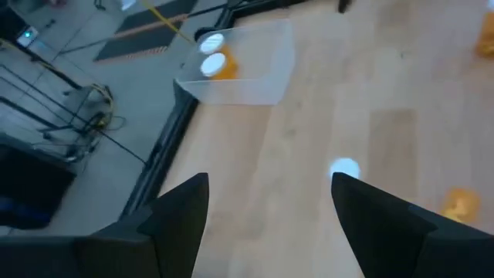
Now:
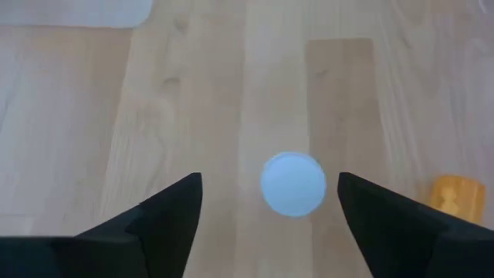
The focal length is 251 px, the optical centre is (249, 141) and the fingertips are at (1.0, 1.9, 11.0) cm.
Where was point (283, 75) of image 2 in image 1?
[354, 131]
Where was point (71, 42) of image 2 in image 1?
[241, 114]
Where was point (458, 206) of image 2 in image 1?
[465, 209]
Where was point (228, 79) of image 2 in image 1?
[322, 133]
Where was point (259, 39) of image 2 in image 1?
[342, 110]
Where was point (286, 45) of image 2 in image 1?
[358, 114]
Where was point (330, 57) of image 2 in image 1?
[385, 121]
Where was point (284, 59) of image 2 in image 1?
[356, 122]
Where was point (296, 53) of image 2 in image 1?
[364, 119]
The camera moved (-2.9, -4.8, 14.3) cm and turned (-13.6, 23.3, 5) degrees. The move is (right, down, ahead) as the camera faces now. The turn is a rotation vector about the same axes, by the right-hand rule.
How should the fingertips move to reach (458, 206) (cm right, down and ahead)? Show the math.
Match in image 1: (465, 209)
Lens distortion: small
With the camera's turn undone = (465, 209) rotated by (13.6, -23.3, -5) degrees = (326, 129)
Parallax in x = 326 - 458 = -132 px
Pixels from centre = 326 - 249 = 77 px
Depth = (focal length * move right - pixels from centre * move ahead) / parallax = (251 * (-2.9) - 77 * 14.3) / (-132) = (-727.9 - 1101.1) / (-132) = -1829 / (-132) = 13.9 cm
Right of the camera ≈ 11.8 cm
Down from the camera ≈ 3.7 cm
Offset = (right, down, depth) - fingertips = (11.8, 3.7, 13.9) - (1.0, 1.9, 11.0) = (10.8, 1.8, 2.9) cm
Would closing now pinch that exact spot? no
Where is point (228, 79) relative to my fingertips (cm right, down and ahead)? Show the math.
Match in image 1: (322, 133)
Lens distortion: small
With the camera's turn undone = (322, 133) rotated by (13.6, -23.3, -5) degrees = (215, 70)
Parallax in x = 215 - 228 = -13 px
Pixels from centre = 215 - 249 = -34 px
Depth = (focal length * move right - pixels from centre * move ahead) / parallax = (251 * (-2.9) - (-34) * 14.3) / (-13) = (-727.9 - (-486.2)) / (-13) = -241.7 / (-13) = 18.6 cm
Right of the camera = (x - centre x) * depth / focal length = (228 - 249) * 18.6 / 251 = -1.6 cm
Down from the camera = (y - centre y) * depth / focal length = (79 - 141) * 18.6 / 251 = -4.6 cm
Offset = (right, down, depth) - fingertips = (-1.6, -4.6, 18.6) - (1.0, 1.9, 11.0) = (-2.6, -6.5, 7.6) cm
Would closing now pinch that exact spot? no
